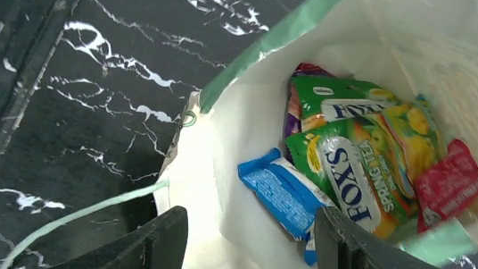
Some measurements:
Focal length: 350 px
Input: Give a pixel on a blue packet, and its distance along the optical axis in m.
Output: (284, 197), 0.301 meters
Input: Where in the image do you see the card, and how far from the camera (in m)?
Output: not visible
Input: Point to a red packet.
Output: (453, 187)
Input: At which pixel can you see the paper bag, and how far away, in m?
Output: (243, 258), 0.268 meters
